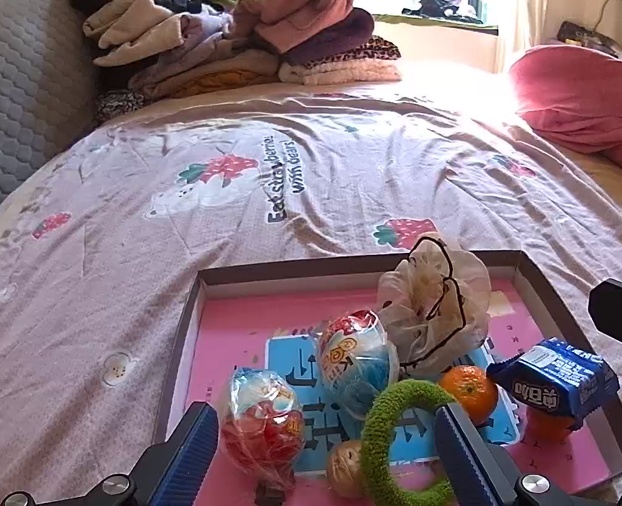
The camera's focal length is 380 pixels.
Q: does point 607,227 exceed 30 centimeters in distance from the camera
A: Yes
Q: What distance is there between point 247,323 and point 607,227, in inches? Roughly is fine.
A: 19 inches
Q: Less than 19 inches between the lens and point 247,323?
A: Yes
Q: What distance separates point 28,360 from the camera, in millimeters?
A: 268 millimeters
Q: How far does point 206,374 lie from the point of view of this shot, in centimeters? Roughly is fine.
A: 26 centimeters
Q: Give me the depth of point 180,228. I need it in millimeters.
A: 415 millimeters
